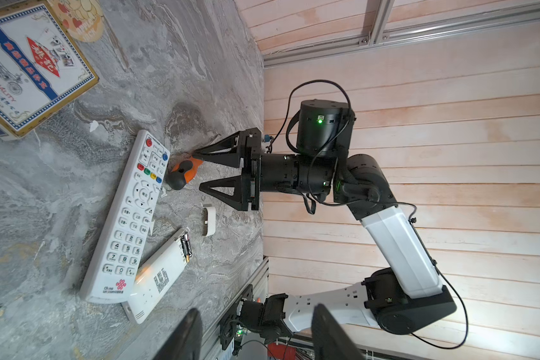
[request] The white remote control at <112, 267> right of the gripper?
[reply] No.
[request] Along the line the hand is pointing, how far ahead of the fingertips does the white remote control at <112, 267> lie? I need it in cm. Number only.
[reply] 10.4
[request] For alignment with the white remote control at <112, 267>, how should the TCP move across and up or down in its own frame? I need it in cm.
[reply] 14.3 left, then 7.1 down
